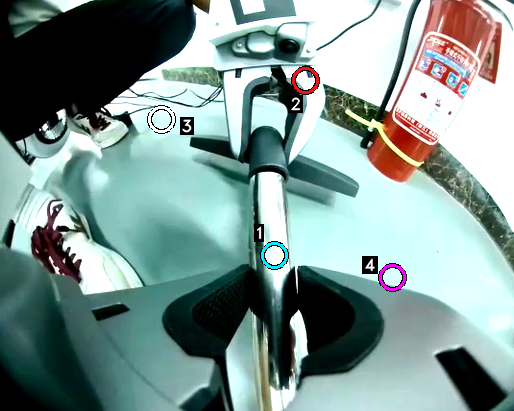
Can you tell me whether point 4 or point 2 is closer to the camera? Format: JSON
{"result": "point 2"}
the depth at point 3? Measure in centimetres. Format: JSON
{"result_cm": 40.8}
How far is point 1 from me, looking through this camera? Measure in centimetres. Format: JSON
{"result_cm": 8.3}
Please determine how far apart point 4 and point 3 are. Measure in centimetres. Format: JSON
{"result_cm": 72.3}
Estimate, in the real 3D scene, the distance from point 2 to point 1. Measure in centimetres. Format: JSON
{"result_cm": 16.8}
